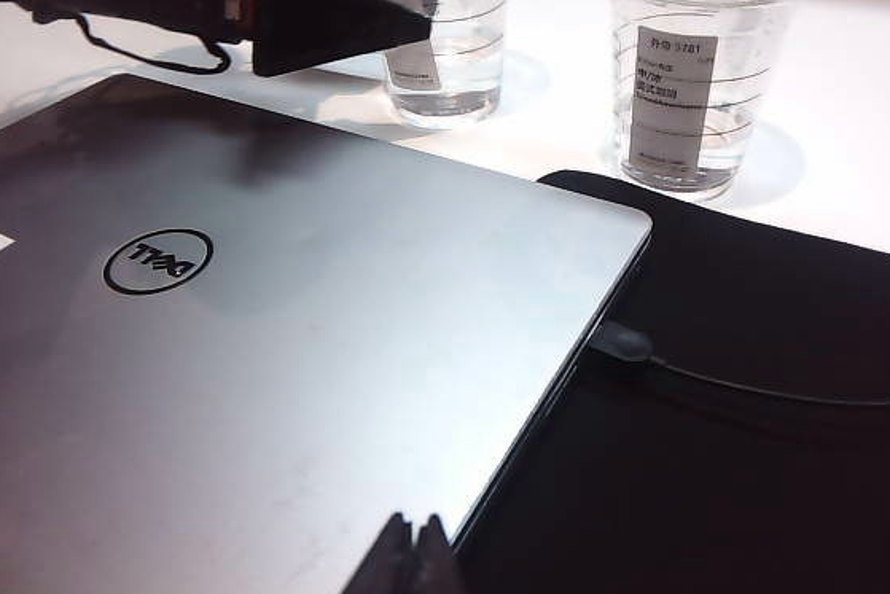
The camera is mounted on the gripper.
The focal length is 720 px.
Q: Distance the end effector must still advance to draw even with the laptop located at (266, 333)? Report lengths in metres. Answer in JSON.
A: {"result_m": 0.134}
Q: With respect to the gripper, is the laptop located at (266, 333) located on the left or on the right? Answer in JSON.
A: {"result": "left"}
